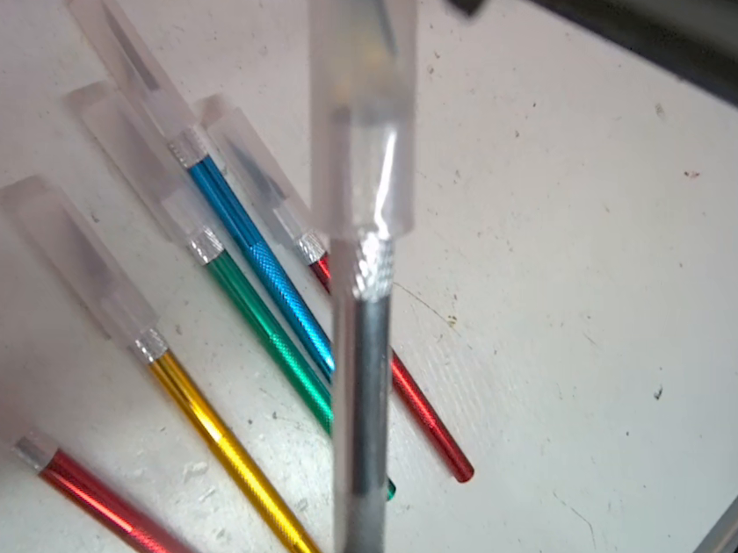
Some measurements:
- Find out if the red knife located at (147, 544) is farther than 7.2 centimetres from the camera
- yes
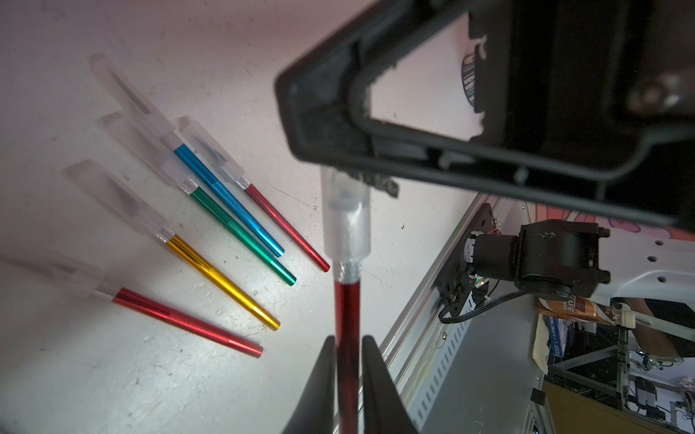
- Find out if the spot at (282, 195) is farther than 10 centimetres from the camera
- yes
